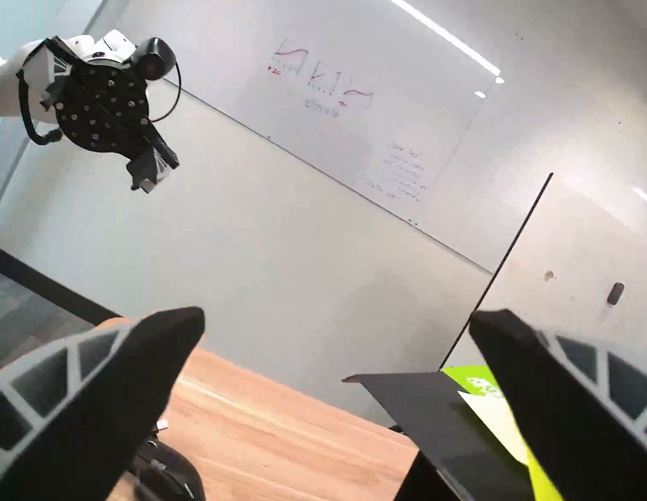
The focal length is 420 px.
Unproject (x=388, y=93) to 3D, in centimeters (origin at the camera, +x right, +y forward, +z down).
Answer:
(32.9, 202.8, -79.6)

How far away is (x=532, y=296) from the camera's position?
211.7 cm

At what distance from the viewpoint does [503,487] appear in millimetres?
173

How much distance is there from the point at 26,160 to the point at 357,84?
1657 millimetres

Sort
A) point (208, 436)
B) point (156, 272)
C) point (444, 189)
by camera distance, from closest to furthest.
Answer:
point (208, 436)
point (156, 272)
point (444, 189)

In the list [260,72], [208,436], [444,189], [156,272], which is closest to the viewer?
[208,436]

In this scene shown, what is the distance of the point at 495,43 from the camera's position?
2.047 m

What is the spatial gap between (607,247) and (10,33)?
10.523 feet

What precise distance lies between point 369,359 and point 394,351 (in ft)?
0.496

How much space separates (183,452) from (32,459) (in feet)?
1.906

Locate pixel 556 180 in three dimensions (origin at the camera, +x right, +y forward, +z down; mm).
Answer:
(1173, 1978, -336)

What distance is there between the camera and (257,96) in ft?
6.364

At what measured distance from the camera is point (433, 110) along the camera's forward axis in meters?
2.087

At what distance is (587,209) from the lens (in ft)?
6.664

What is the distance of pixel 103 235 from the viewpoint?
6.503ft

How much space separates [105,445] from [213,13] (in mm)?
2144

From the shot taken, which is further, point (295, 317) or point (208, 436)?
point (295, 317)

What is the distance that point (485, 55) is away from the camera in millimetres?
2055

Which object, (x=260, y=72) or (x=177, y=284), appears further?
(x=177, y=284)

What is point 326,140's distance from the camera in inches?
80.30

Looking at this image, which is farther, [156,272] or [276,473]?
[156,272]

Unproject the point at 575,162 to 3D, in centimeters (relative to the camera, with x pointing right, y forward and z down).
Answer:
(149.2, 229.4, -50.5)

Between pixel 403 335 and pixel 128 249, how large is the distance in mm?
1527
